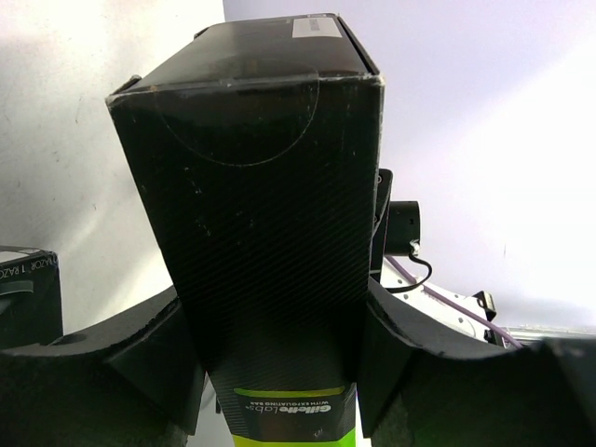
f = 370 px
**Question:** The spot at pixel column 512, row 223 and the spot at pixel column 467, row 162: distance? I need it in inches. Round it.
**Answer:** Somewhere around 7 in.

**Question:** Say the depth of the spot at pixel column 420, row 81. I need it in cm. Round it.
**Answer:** Roughly 64 cm from the viewpoint.

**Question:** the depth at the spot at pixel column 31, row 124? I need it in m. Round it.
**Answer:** The depth is 0.24 m.

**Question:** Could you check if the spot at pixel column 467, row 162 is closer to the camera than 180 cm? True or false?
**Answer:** true

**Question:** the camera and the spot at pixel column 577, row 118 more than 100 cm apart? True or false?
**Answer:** false

